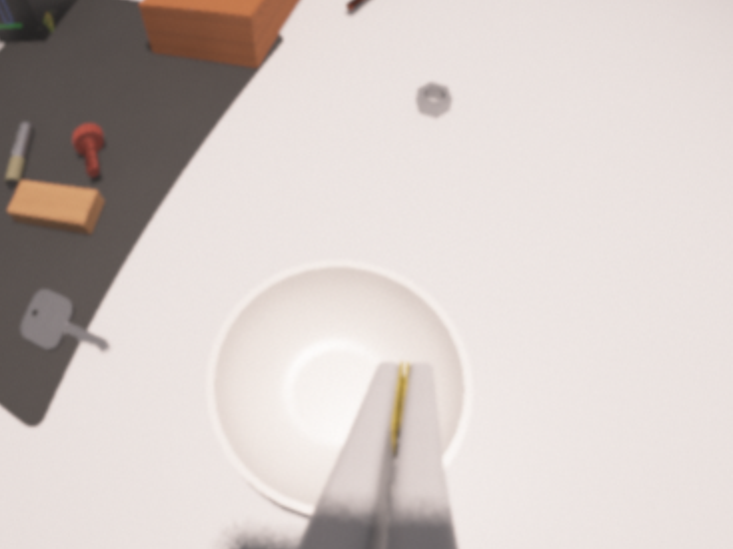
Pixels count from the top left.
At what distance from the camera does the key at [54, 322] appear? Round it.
The key at [54, 322] is at a depth of 23 centimetres.
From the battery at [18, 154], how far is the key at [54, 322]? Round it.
A straight line from the battery at [18, 154] to the key at [54, 322] would be 12 centimetres long.
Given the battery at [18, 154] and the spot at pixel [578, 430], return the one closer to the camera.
Looking at the battery at [18, 154] and the spot at pixel [578, 430], what sits nearer the lens is the spot at pixel [578, 430].
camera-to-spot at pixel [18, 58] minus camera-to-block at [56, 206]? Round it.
The difference in camera distance, the spot at pixel [18, 58] minus the block at [56, 206], is 7 centimetres.
